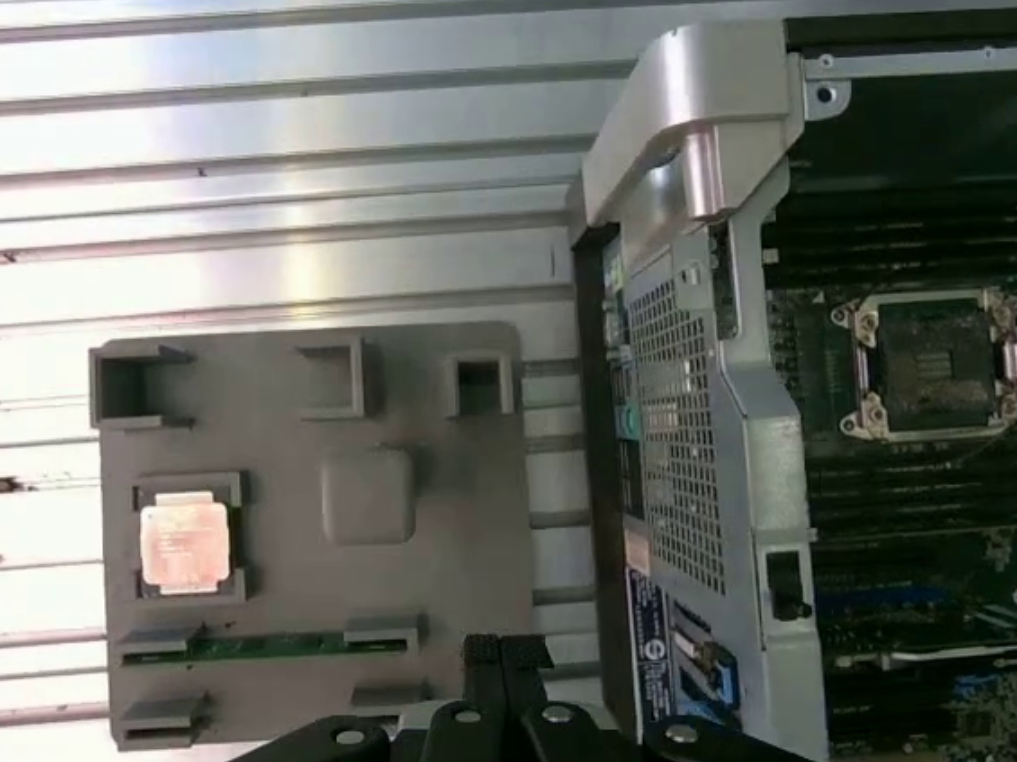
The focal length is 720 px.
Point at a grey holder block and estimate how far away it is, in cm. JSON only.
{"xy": [125, 370], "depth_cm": 34.6}
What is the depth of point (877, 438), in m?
0.36
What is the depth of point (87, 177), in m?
0.38
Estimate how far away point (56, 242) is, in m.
0.37
